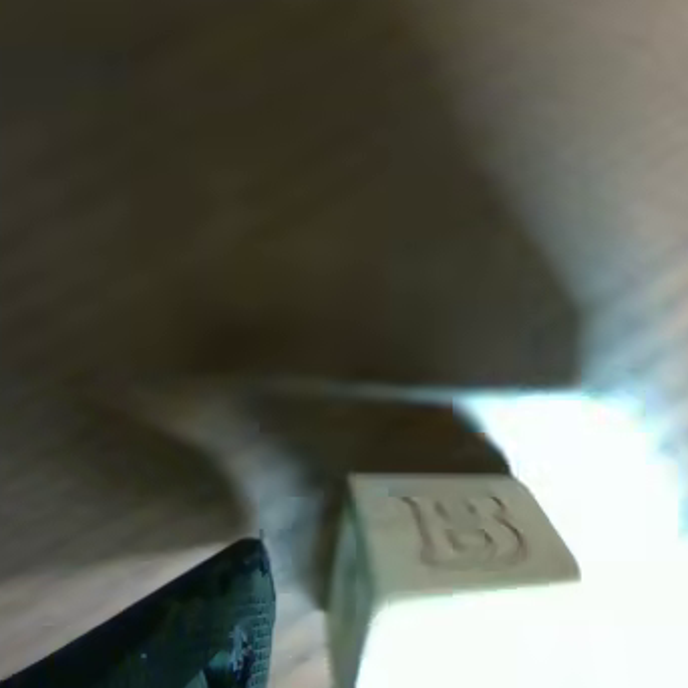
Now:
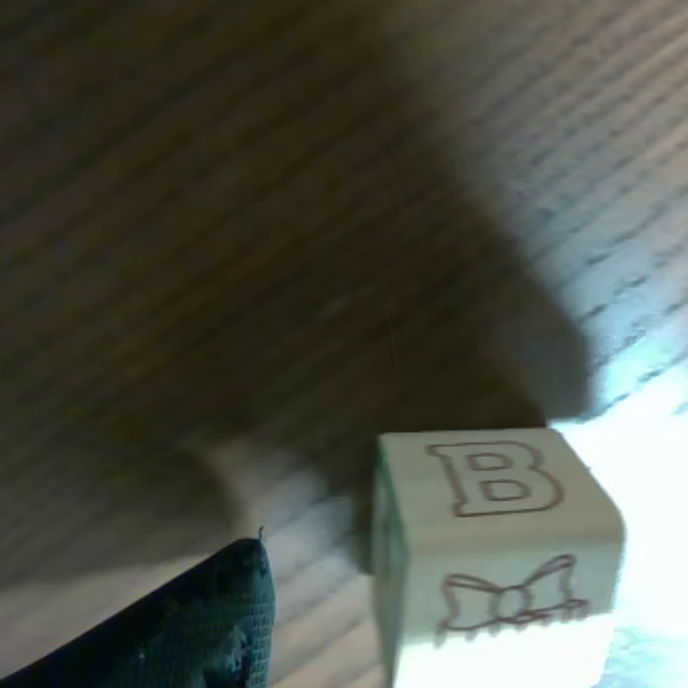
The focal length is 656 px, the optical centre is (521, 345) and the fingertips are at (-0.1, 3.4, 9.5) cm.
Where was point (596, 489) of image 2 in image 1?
[557, 542]
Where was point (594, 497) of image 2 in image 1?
[554, 550]
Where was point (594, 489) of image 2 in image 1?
[555, 542]
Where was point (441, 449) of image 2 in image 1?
[411, 496]
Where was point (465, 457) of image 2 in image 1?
[433, 505]
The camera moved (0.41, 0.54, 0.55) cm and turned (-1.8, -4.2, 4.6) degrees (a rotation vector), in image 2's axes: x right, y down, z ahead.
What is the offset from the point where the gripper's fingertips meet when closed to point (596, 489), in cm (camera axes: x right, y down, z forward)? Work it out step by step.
Match in image 1: (557, 542)
Lens distortion: small
Without the rotation = (557, 542) rotated by (1.8, 4.2, -4.6) degrees = (620, 516)
Shift in y = 516 − 489 = 27 px
Pixels from centre = 516 − 345 = 171 px
Depth = (focal length × move down − pixels from centre × move ahead) / shift = (656 × 0.54 − 171 × 0.55) / 27 = (354.24 − 94.05) / 27 = 260.19 / 27 = 9.6 cm
Right of the camera = (x − centre x) × depth / focal length = (596 − 521) × 9.6 / 656 = 1.1 cm
Down from the camera = (y − centre y) × depth / focal length = (489 − 345) × 9.6 / 656 = 2.1 cm
Offset = (right, down, depth) − fingertips = (1.1, 2.1, 9.6) − (-0.1, 3.4, 9.5) = (1.2, -1.3, 0.1) cm
Between the fingers? maybe
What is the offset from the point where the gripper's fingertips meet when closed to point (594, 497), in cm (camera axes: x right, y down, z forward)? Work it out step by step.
Match in image 1: (554, 550)
Lens distortion: small
Without the rotation = (554, 550) rotated by (1.8, 4.2, -4.6) degrees = (617, 524)
Shift in y = 524 − 497 = 27 px
Pixels from centre = 524 − 345 = 179 px
Depth = (focal length × move down − pixels from centre × move ahead) / shift = (656 × 0.54 − 179 × 0.55) / 27 = (354.24 − 98.45) / 27 = 255.79 / 27 = 9.5 cm
Right of the camera = (x − centre x) × depth / focal length = (594 − 521) × 9.5 / 656 = 1.1 cm
Down from the camera = (y − centre y) × depth / focal length = (497 − 345) × 9.5 / 656 = 2.2 cm
Offset = (right, down, depth) − fingertips = (1.1, 2.2, 9.5) − (-0.1, 3.4, 9.5) = (1.2, -1.2, 0.0) cm
Between the fingers? maybe
